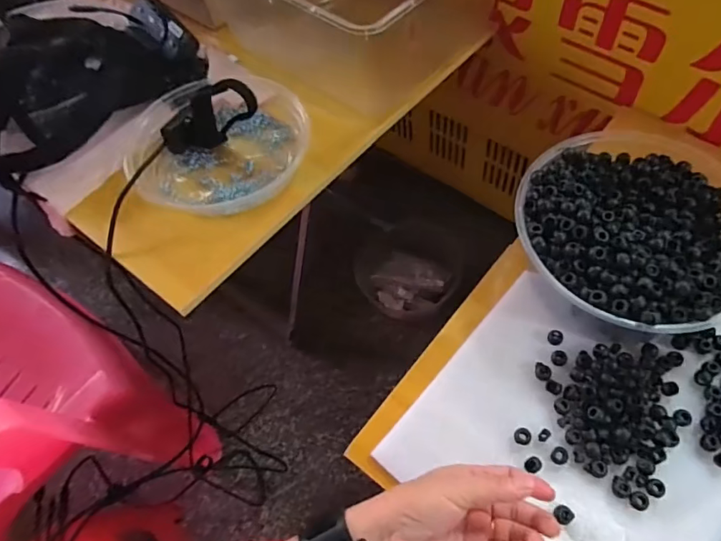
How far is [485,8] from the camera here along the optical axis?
0.729m

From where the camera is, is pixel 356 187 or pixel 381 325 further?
pixel 356 187

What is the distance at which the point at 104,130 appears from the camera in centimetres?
76.3

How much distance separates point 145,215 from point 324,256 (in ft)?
2.207

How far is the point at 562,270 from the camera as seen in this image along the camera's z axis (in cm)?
44.6

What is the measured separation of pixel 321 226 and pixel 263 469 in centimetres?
61.9

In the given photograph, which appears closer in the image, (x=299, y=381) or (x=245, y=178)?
(x=245, y=178)

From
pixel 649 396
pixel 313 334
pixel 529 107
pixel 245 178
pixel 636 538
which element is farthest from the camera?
pixel 313 334

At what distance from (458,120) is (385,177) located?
28.7 centimetres

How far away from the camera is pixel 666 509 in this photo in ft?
1.328

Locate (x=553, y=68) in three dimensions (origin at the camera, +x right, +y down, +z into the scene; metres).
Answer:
(0.317, -0.330, 0.761)

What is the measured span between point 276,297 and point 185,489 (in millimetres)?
539

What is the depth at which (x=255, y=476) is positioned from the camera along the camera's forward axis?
1103mm

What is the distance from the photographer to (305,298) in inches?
50.78

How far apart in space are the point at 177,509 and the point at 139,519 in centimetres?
7.3

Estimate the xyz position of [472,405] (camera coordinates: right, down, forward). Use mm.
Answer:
(117, 141, 483)

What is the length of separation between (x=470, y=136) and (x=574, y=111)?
0.417 metres

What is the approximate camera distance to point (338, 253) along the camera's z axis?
128.8cm

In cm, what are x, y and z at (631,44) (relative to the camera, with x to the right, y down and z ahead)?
(37.9, -31.7, 63.9)

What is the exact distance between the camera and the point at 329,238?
1.304 metres

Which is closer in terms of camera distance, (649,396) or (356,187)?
(649,396)

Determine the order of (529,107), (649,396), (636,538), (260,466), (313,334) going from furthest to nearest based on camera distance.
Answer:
(313,334)
(260,466)
(529,107)
(649,396)
(636,538)

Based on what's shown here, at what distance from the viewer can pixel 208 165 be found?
2.271ft
